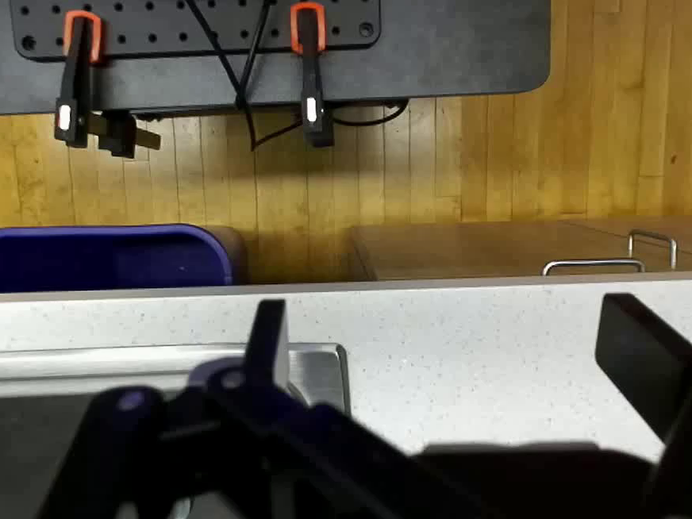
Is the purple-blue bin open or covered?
Open

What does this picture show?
It shows a robot gripper's view over a speckled white countertop with a metal sink, with a wooden floor and a dark table beyond it.

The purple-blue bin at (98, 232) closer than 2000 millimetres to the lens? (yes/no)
yes

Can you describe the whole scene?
A pale speckled counter with a stainless steel sink fills the lower part of the view, partly hidden by dark gripper parts. Beyond it are a wooden floor, a purple-blue bin and wooden cabinetry with metal handles. At the top is a dark table with a perforated black plate held by orange and black clamps.

